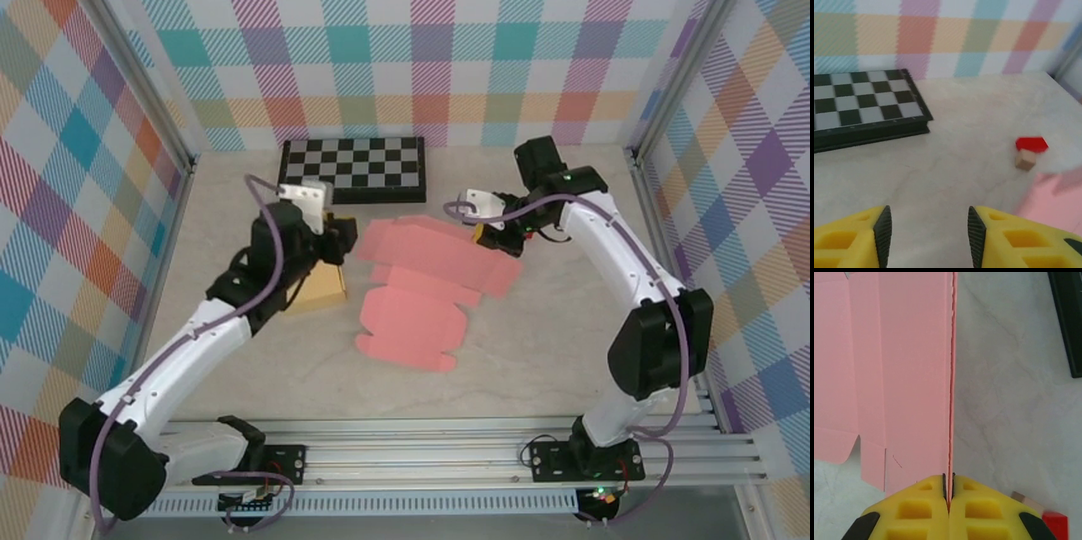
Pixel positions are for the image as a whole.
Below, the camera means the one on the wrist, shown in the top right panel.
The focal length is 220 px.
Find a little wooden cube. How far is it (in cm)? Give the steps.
Pixel: (1025, 160)
Opposite edges: (1022, 170), (1028, 150)
Apparent size = √((1028 − 1022)² + (170 − 150)²) = 21 px
Real size ≈ 4.2 cm
Depth = focal length × real size ÷ apparent size = 220 × 4.2 ÷ 21 = 44.0 cm
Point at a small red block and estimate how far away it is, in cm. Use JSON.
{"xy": [1031, 145], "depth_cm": 48.0}
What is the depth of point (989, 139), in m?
0.499
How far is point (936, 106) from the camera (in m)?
0.537
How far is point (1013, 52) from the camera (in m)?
0.649
